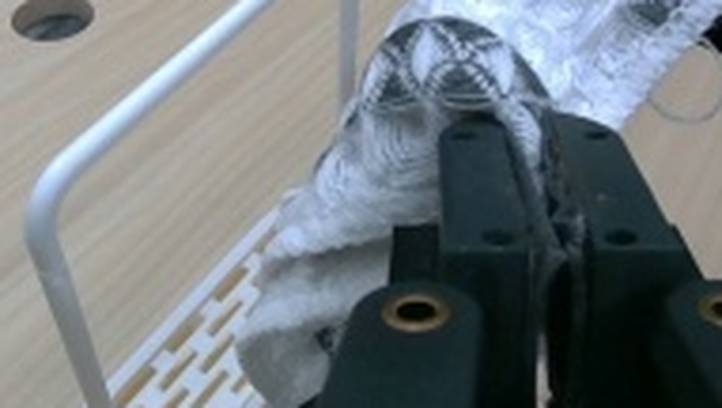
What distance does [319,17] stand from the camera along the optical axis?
0.557 metres

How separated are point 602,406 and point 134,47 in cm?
49.6

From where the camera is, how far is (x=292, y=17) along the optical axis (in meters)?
0.556

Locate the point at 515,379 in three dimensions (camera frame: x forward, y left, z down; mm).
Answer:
(75, -14, 16)

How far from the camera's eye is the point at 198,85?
0.509 metres

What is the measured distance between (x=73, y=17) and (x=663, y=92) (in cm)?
39.6

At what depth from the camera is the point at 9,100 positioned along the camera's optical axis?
0.495 metres

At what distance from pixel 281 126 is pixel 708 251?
255 mm

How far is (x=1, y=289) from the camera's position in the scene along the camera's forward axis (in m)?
0.416

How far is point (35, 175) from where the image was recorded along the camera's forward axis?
46.1 cm

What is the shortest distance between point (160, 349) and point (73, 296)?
5.92 inches

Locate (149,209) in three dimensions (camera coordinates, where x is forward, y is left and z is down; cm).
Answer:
(45.0, 10.9, 0.2)

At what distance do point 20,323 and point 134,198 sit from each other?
0.084 m

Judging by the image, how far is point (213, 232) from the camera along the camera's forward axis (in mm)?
442

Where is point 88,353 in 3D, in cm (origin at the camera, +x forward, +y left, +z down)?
(26.5, 8.1, 4.4)

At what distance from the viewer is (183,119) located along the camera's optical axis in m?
0.491

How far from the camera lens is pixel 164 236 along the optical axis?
43.9 cm

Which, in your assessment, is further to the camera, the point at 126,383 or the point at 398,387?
the point at 126,383

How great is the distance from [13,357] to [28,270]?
0.047 m
